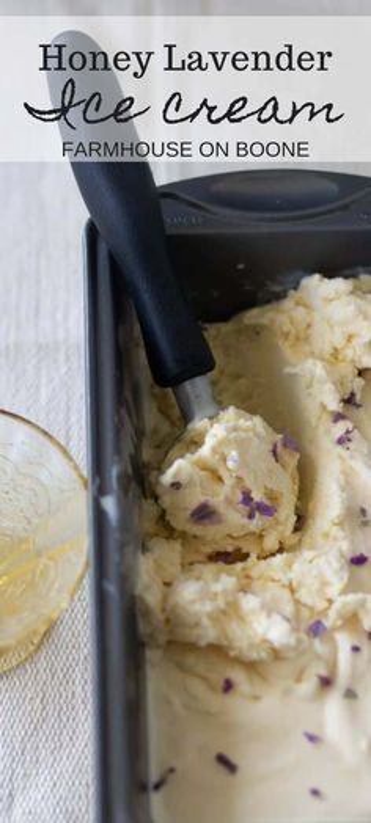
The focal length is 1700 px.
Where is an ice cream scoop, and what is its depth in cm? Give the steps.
Position in the image: (137, 239)
Endpoints: (65, 32), (200, 418)
Size in pixels = √((200 − 65)² + (418 − 32)²) = 409 px
True size ≈ 14.3 cm
Depth = focal length × true size / size in pixels = 1700 × 14.3 / 409 = 59.4 cm
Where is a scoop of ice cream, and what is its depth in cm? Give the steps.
Position in the image: (231, 482)
Endpoints: (168, 454), (294, 509)
Size in pixels = √((294 − 168)² + (509 − 454)²) = 137 px
True size ≈ 4.6 cm
Depth = focal length × true size / size in pixels = 1700 × 4.6 / 137 = 57.1 cm
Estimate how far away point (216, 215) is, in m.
0.621
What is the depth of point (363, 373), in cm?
61.7
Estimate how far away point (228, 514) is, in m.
0.571
